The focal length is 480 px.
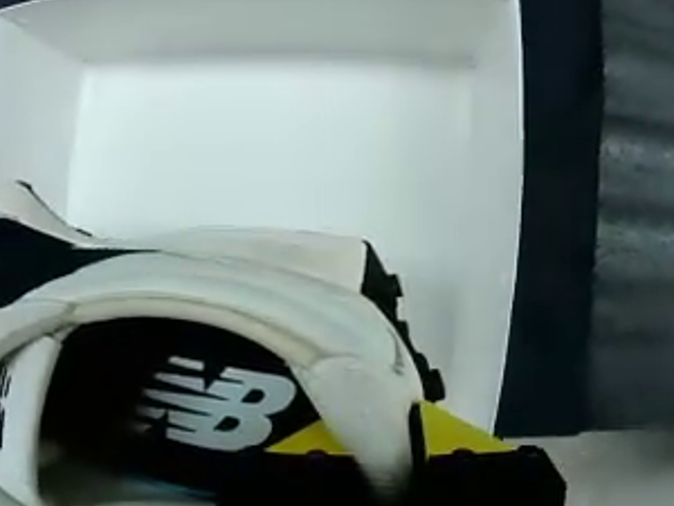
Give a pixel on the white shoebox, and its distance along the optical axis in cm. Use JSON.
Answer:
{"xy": [263, 122], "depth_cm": 38.0}

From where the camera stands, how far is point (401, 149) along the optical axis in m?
0.37

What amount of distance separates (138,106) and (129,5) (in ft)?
0.42

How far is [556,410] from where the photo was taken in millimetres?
373

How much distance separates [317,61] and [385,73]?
5.7 centimetres

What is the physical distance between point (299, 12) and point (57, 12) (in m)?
0.19

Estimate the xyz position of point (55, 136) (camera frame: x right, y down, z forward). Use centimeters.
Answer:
(-26.4, -10.2, 37.5)

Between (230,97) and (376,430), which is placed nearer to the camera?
(376,430)

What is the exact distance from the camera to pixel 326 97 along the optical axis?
37.3 centimetres

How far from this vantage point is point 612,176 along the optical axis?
0.35 m

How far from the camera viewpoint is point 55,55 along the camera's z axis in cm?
34.8

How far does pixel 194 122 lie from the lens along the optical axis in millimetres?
388

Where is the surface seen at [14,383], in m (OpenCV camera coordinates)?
(-0.090, 0.037, 0.105)

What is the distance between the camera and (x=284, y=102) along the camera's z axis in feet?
1.24

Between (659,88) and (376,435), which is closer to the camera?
(376,435)

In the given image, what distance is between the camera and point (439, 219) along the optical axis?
1.213 feet

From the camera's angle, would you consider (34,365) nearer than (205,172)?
Yes

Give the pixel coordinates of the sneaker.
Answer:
(129,372)

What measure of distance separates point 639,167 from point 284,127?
0.31 m
